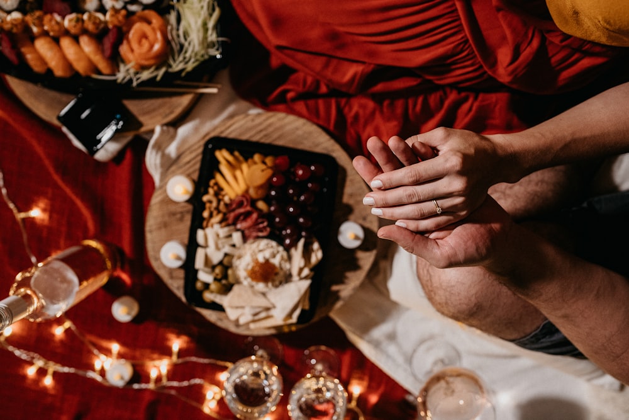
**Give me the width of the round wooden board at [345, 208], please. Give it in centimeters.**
31.1cm

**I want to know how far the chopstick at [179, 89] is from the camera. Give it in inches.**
37.5in

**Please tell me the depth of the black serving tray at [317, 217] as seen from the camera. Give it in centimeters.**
91.0cm

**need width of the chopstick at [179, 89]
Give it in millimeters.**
7mm

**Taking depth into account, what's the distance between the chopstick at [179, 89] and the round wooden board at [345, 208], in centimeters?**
28.5cm

